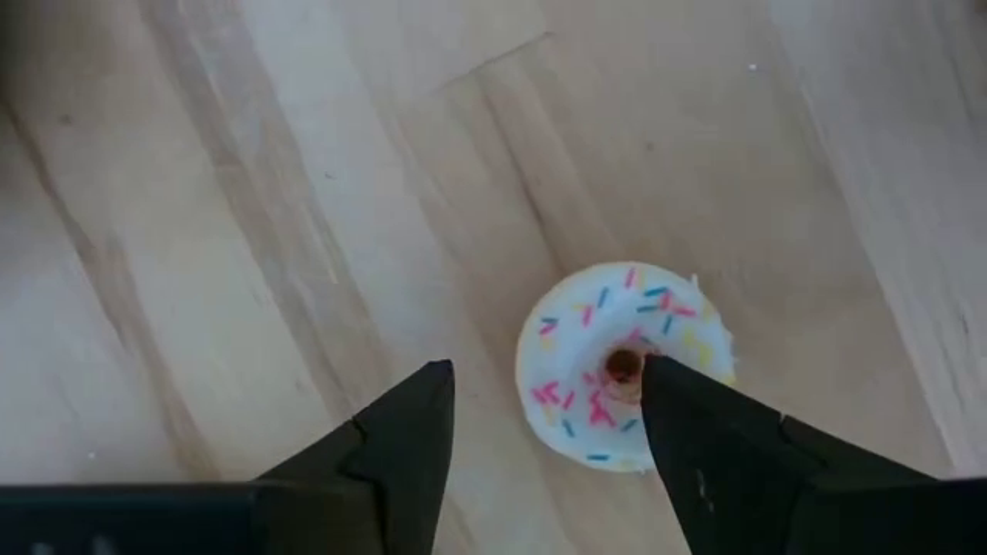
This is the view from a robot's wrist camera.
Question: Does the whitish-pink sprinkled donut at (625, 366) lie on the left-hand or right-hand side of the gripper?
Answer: right

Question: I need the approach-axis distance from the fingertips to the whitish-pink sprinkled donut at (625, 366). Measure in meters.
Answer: 0.006 meters

